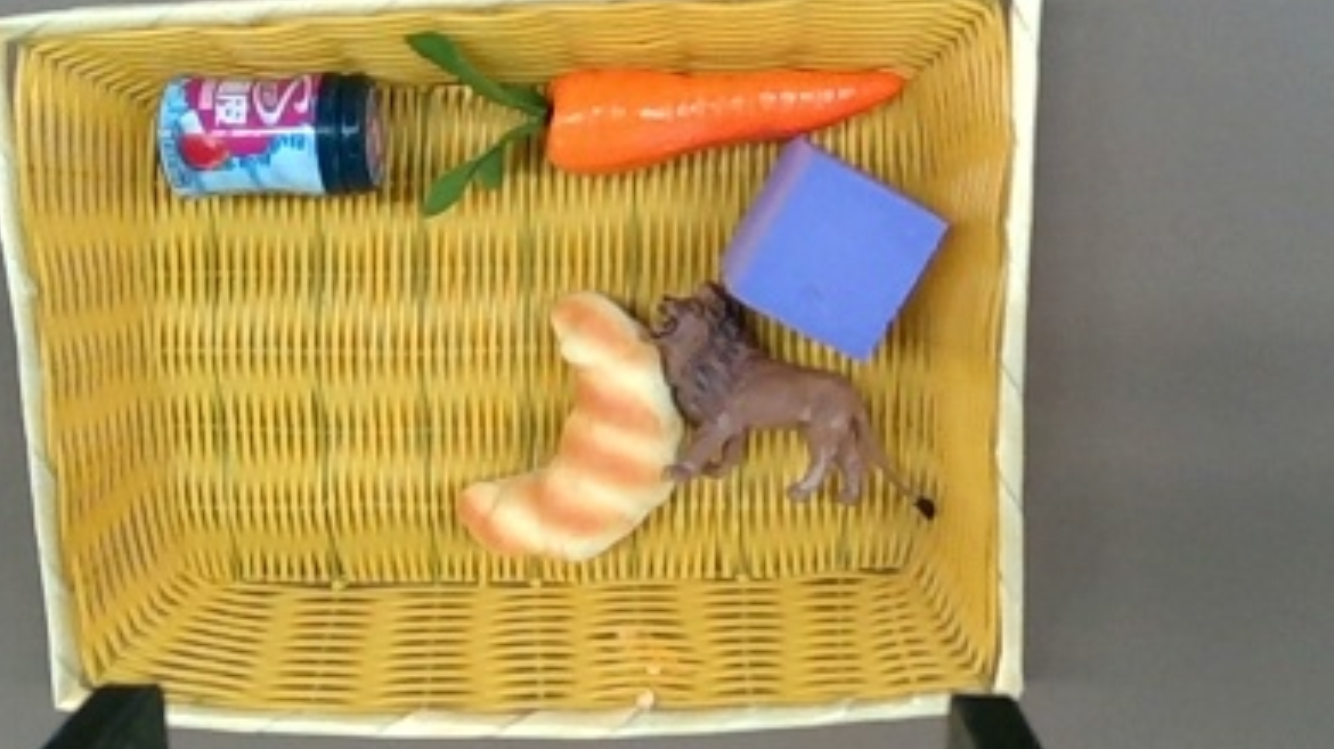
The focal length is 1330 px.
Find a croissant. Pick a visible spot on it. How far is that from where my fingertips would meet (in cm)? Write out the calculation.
Where the fingertips would meet: at (570, 723), depth ~ 16.4 cm
Croissant: at (600, 483), depth ~ 53.3 cm
Forward = object depth - fingertip depth = 53.3 - 16.4 = 36.9 cm
Right of the fingertips ~ -1.2 cm
Down from the fingertips ~ 3.8 cm
Total distance = sqrt(forward**2 + right**2 + down**2) = sqrt(36.9**2 + (-1.2)**2 + 3.8**2) = 37.1 cm
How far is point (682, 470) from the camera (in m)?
0.535
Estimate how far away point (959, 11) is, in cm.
48.9
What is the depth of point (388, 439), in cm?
56.9
